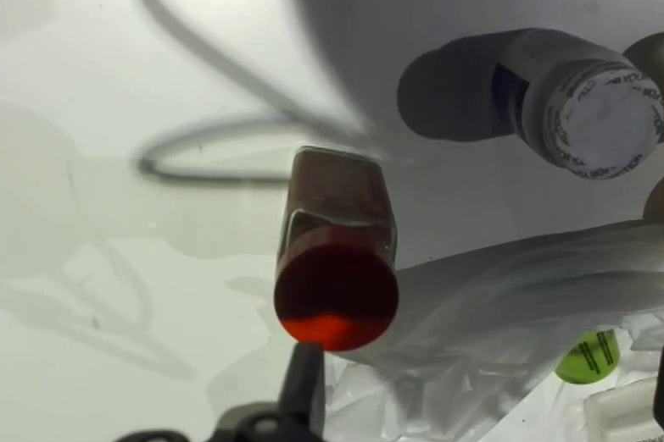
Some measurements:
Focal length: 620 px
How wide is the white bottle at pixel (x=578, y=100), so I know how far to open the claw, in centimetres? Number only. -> 4.5
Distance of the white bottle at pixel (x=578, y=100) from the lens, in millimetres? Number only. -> 213
